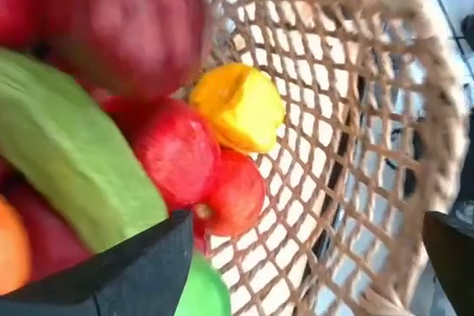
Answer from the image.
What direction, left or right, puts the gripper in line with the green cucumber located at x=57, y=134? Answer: left
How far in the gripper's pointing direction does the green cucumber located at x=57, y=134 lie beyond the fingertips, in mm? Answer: 47
